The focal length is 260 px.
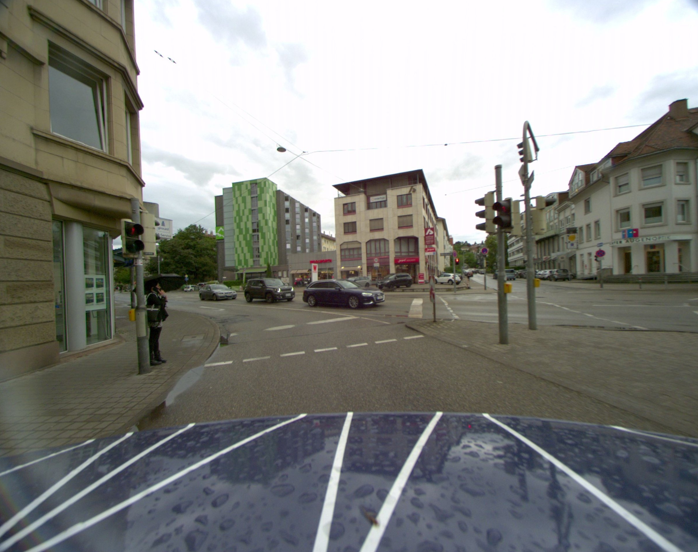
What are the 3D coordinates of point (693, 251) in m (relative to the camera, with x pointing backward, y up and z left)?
(-22.22, 2.06, -29.24)

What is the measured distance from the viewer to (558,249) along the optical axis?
45782 millimetres

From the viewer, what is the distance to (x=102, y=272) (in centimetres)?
722

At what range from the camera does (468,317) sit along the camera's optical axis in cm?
970

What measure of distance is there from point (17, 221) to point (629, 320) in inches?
579

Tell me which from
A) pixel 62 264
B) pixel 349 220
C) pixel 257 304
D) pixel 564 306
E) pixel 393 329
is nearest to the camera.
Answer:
pixel 62 264

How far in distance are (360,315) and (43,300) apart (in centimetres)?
884

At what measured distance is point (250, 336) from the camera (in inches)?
319

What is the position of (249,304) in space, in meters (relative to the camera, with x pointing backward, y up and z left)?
(-18.30, -2.00, 6.88)

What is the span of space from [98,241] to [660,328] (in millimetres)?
15079

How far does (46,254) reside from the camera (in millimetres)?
5122

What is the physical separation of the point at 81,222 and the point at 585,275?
1799 inches

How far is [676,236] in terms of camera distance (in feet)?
72.2

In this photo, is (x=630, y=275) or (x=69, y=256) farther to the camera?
(x=630, y=275)

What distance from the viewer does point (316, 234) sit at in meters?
74.3

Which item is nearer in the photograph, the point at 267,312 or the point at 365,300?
the point at 365,300

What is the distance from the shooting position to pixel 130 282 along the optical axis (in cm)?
451

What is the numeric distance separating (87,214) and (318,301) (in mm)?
9451

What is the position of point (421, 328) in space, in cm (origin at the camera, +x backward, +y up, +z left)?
(-756, -152, -209)

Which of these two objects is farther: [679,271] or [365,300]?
[679,271]

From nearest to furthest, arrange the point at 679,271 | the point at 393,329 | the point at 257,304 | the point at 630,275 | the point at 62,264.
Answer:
1. the point at 62,264
2. the point at 393,329
3. the point at 257,304
4. the point at 679,271
5. the point at 630,275

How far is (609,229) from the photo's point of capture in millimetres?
28031

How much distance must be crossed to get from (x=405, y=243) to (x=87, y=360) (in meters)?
37.4
